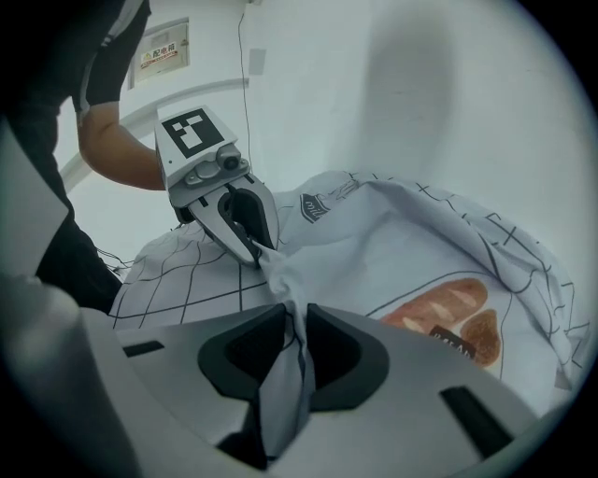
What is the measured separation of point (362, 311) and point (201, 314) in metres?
0.16

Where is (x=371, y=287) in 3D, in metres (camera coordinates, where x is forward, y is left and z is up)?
(0.123, -0.069, -0.048)

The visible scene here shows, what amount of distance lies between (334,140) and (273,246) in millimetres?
453

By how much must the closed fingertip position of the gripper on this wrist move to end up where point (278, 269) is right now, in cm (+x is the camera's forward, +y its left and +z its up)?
(2.7, 1.3, 2.2)

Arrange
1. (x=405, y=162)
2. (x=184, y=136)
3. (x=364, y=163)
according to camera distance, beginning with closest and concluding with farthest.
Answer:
(x=184, y=136) → (x=405, y=162) → (x=364, y=163)

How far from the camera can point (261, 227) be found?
0.547 ft

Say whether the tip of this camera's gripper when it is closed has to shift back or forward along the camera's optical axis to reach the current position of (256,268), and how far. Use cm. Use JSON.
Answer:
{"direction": "forward", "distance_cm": 4.6}

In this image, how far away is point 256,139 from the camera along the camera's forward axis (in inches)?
36.09

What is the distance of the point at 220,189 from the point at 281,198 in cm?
14.3

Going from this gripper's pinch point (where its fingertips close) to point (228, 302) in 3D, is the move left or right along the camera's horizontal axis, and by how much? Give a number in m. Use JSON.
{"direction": "left", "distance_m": 0.068}

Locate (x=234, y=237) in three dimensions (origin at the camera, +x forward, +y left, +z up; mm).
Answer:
(143, 69, 0)

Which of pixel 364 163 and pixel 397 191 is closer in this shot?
pixel 397 191

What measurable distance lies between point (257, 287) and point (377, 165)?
39.4cm

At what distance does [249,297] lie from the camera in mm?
136

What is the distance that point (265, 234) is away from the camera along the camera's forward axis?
162 millimetres

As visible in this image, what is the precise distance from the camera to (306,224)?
198 millimetres

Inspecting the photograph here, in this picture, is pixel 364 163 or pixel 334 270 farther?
pixel 364 163

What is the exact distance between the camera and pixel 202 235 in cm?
23.7

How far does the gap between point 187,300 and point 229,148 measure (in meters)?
0.18

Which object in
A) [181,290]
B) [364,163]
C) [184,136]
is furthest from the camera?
[364,163]

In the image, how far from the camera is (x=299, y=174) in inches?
26.80

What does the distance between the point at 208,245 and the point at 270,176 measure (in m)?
0.94

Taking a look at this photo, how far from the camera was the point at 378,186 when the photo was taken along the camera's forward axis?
18.0 cm

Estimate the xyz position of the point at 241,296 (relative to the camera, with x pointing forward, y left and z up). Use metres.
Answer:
(0.137, 0.061, -0.062)

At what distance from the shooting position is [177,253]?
0.20 metres

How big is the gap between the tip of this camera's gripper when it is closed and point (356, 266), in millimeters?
76

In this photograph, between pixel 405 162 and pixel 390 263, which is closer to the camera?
pixel 390 263
